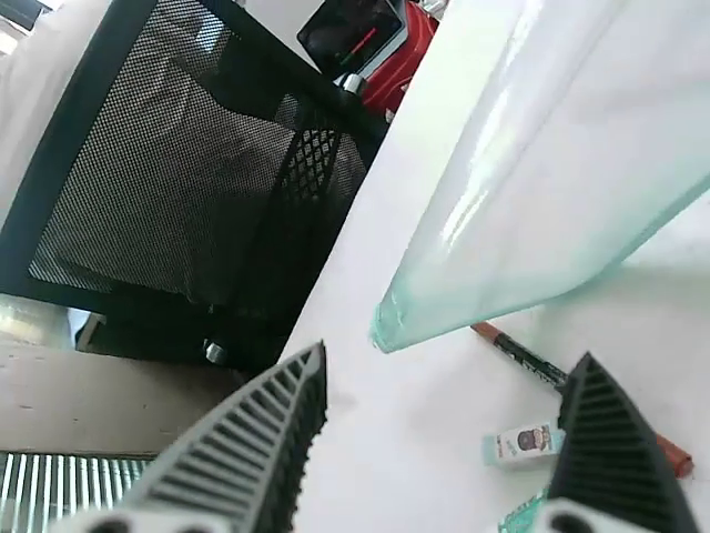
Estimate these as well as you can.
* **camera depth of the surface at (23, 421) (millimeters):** 1011
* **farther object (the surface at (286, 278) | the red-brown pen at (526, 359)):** surface at (286, 278)
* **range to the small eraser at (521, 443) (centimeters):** 26.4
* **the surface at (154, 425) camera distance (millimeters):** 1173
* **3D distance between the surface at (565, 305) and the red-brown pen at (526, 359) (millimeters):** 39
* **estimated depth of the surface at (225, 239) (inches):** 32.4
